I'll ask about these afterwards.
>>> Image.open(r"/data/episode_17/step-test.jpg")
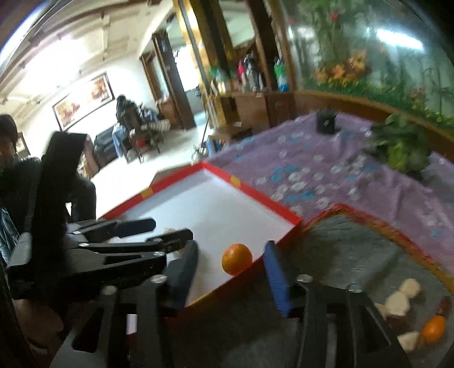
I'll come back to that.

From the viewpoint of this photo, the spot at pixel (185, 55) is 10 feet away.
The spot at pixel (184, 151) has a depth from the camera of 8 feet.
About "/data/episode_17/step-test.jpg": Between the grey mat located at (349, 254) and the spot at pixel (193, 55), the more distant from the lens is the spot at pixel (193, 55).
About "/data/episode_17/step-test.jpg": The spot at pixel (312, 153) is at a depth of 1 foot.
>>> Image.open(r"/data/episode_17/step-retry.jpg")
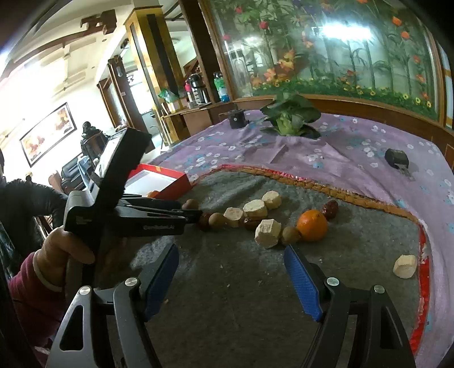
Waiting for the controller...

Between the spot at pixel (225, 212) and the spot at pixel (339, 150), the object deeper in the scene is the spot at pixel (339, 150).
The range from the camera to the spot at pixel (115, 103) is 11 feet.
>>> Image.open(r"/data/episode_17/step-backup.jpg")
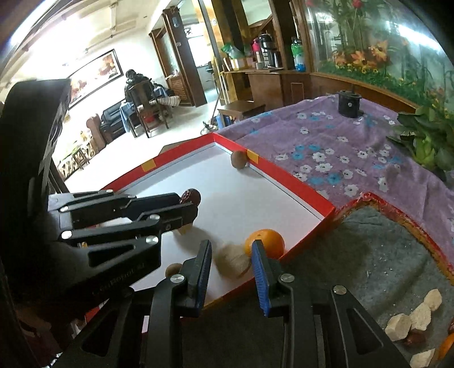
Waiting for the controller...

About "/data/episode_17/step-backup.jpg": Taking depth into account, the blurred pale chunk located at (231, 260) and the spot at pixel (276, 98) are 5 feet apart.
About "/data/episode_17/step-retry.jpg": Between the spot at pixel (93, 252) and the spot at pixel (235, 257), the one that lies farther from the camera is the spot at pixel (235, 257).
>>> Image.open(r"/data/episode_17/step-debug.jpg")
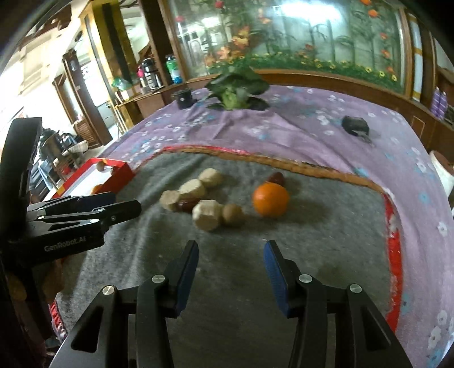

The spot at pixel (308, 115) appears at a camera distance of 1 foot.
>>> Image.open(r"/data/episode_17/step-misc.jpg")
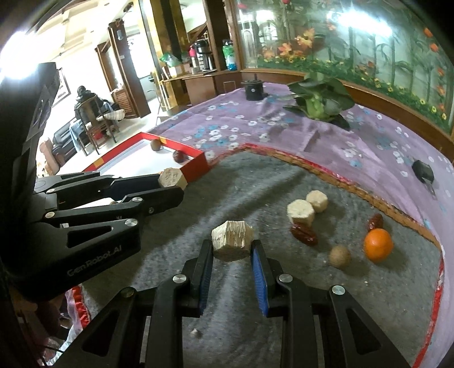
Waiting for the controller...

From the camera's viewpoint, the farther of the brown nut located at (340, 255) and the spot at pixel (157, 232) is the spot at pixel (157, 232).
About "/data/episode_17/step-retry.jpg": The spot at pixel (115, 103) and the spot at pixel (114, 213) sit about 16 feet from each other.
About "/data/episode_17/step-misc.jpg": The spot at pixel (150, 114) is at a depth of 10 feet.
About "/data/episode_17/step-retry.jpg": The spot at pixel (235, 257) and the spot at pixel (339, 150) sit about 1 foot from each other.
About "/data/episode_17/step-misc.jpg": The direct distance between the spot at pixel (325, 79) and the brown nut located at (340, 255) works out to 1 foot.
